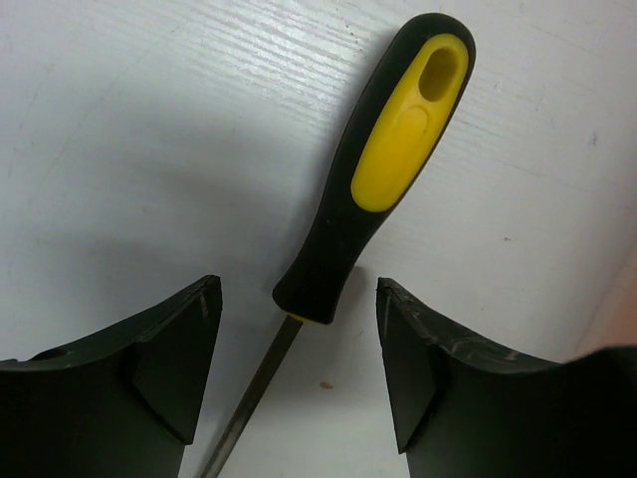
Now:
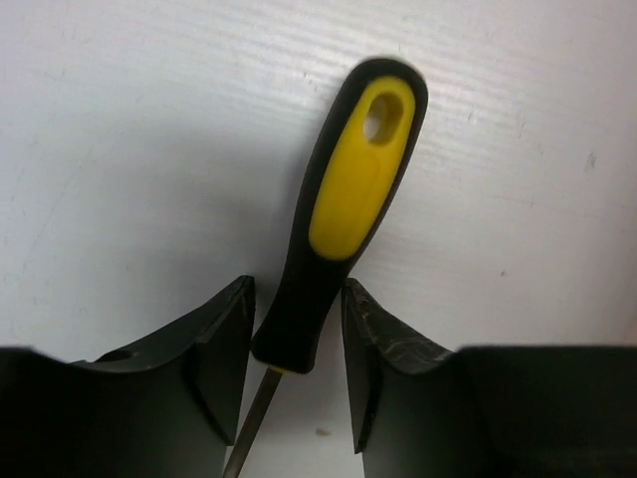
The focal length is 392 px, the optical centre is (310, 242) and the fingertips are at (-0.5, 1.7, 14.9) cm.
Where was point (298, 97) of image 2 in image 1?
[338, 47]
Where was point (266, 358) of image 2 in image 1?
[287, 307]
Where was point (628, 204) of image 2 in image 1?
[623, 183]
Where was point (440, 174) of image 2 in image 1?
[462, 140]
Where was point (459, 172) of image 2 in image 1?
[479, 139]
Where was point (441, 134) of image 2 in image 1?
[468, 101]
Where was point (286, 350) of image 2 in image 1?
[310, 300]
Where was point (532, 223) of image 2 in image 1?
[537, 193]
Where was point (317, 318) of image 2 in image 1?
[345, 267]
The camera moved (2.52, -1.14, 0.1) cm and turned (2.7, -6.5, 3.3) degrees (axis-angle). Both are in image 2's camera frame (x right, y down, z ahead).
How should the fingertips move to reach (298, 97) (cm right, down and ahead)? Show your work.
Match in image 1: (338, 47)
Lens distortion: small
With the camera's turn undone = (338, 47) rotated by (-2.7, 6.5, -3.3) degrees = (371, 65)
Shift in x = 371 - 298 = 73 px
Pixels from centre = 371 - 310 = 61 px
Depth = (focal length * move right - pixels from centre * move ahead) / shift = (392 * 2.52 - 61 * 0.1) / 73 = (987.84 - 6.1) / 73 = 981.74 / 73 = 13.4 cm
Right of the camera = (x - centre x) * depth / focal length = (298 - 310) * 13.4 / 392 = -0.4 cm
Down from the camera = (y - centre y) * depth / focal length = (97 - 242) * 13.4 / 392 = -5.0 cm
From the fingertips = (right, down, depth) - fingertips = (-0.4, -5.0, 13.4) - (-0.5, 1.7, 14.9) = (0.1, -6.7, -1.5) cm
Would closing now pinch that exact spot? no
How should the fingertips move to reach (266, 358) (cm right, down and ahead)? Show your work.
Match in image 1: (287, 307)
Lens distortion: small
With the camera's turn undone = (287, 307) rotated by (-2.7, 6.5, -3.3) degrees = (336, 326)
Shift in x = 336 - 266 = 70 px
Pixels from centre = 336 - 310 = 26 px
Depth = (focal length * move right - pixels from centre * move ahead) / shift = (392 * 2.52 - 26 * 0.1) / 70 = (987.84 - 2.6) / 70 = 985.24 / 70 = 14.1 cm
Right of the camera = (x - centre x) * depth / focal length = (266 - 310) * 14.1 / 392 = -1.6 cm
Down from the camera = (y - centre y) * depth / focal length = (358 - 242) * 14.1 / 392 = 4.2 cm
From the fingertips = (right, down, depth) - fingertips = (-1.6, 4.2, 14.1) - (-0.5, 1.7, 14.9) = (-1.1, 2.5, -0.8) cm
Would closing now pinch that exact spot? yes
